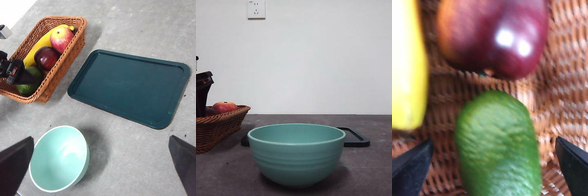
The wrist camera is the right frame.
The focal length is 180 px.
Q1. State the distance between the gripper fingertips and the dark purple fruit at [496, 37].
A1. roughly 3 in

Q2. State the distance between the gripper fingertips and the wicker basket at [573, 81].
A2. roughly 3 in

